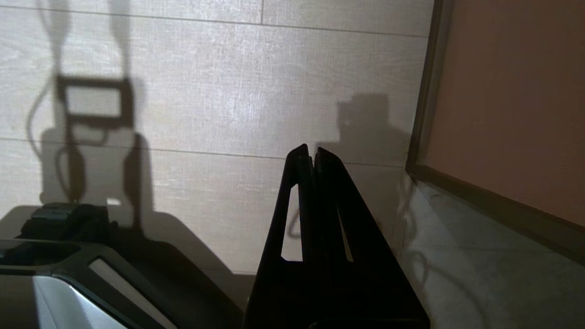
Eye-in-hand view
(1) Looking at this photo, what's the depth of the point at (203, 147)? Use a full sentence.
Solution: The camera is separated from the point at (203, 147) by 52.8 cm.
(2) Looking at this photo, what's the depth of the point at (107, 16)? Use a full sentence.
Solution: The camera is separated from the point at (107, 16) by 49.1 cm.
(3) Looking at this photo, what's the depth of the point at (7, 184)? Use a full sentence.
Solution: The camera is separated from the point at (7, 184) by 53.3 cm.
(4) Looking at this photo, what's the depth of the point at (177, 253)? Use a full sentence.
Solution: The camera is separated from the point at (177, 253) by 55.9 cm.
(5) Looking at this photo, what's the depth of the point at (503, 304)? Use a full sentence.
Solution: The camera is separated from the point at (503, 304) by 59.4 cm.
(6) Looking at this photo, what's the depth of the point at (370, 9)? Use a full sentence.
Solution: The camera is separated from the point at (370, 9) by 49.5 cm.
